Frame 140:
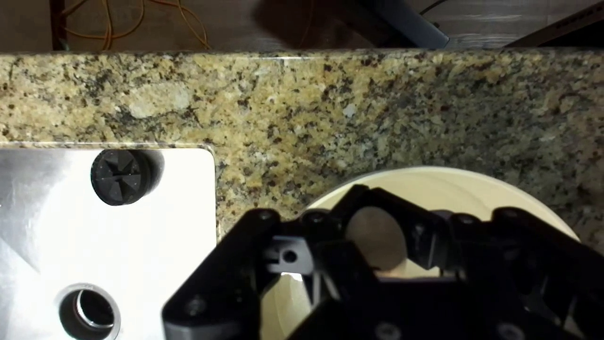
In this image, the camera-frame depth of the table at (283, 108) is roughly 33.1cm.
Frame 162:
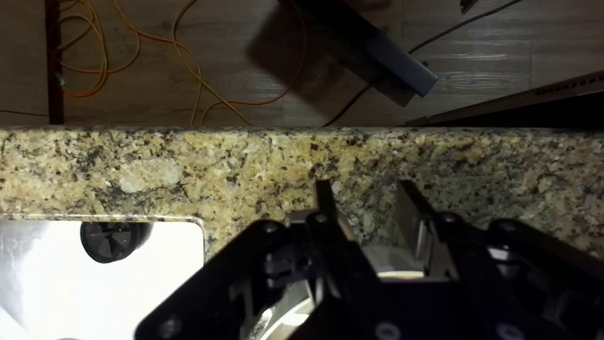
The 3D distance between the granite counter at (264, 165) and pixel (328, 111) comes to 88.2cm.
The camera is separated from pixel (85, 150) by 34.2cm.
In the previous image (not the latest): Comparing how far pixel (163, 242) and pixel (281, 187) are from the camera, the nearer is pixel (281, 187).
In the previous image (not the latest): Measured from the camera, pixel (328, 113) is 33.0cm away.
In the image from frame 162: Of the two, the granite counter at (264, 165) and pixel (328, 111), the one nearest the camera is the granite counter at (264, 165).
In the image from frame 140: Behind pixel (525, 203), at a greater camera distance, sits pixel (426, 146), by 10.9cm.
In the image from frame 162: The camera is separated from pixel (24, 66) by 103.1cm.
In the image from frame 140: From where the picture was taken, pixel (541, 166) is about 32.6cm away.
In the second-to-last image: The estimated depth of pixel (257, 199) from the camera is 34.3cm.
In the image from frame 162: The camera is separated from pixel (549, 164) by 32.8cm.
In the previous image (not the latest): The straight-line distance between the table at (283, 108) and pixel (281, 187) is 7.7cm.
